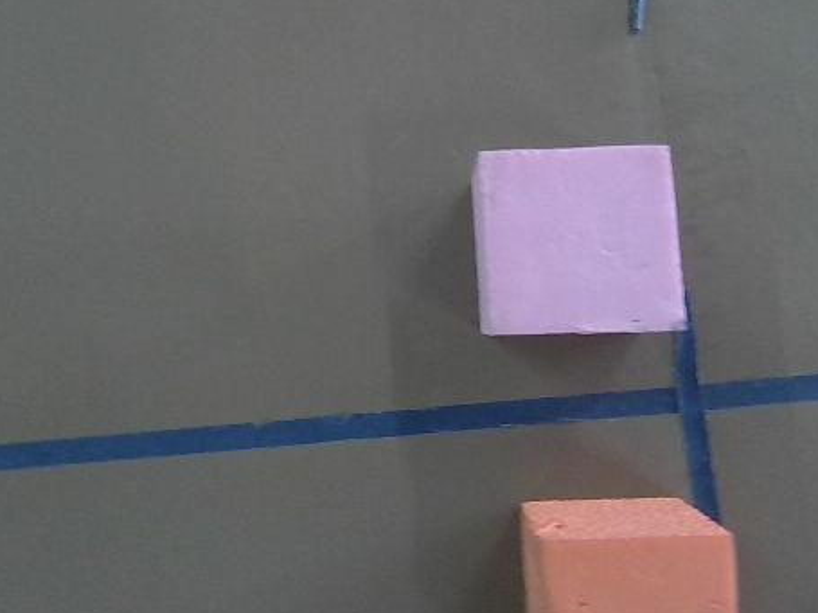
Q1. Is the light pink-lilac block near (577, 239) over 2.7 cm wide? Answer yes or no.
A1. Yes

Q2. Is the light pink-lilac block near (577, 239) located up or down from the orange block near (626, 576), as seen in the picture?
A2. up

